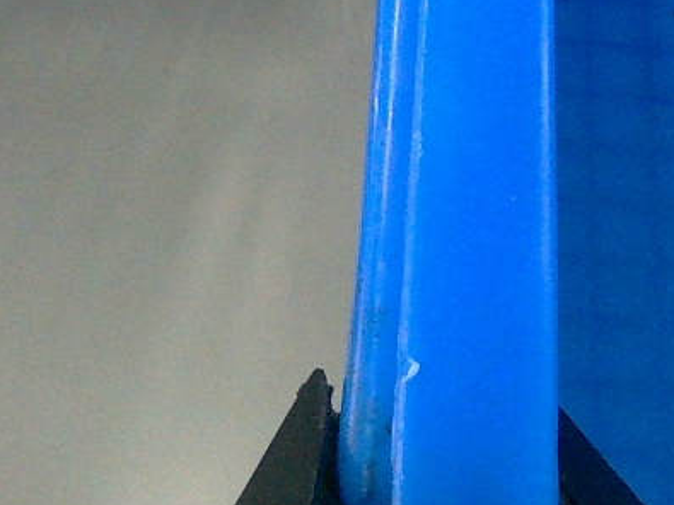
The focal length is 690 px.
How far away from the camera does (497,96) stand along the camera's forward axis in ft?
0.246

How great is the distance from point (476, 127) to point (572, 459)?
41mm

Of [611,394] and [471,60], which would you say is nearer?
[471,60]

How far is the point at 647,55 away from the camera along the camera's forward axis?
0.247 m

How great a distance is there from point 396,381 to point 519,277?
0.016 metres

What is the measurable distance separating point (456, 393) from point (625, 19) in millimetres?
231

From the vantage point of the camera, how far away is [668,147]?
0.238 m

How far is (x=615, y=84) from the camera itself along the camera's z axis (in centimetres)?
24.6

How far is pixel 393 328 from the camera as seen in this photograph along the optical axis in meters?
0.073

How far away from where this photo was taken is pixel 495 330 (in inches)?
2.69

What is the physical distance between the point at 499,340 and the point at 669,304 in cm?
18.4

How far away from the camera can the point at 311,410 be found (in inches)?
3.48

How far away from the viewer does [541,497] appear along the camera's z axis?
0.218 feet

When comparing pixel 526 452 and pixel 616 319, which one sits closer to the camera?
pixel 526 452

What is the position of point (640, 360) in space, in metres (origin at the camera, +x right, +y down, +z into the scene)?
(0.100, 0.036, 0.222)

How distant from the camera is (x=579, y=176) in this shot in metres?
0.240

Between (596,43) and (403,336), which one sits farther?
(596,43)

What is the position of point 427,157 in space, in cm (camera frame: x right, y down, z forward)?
(1.0, -1.0, 7.4)

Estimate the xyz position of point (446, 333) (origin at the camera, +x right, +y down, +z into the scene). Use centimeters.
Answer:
(1.1, 0.8, 6.9)

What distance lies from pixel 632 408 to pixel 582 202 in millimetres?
72
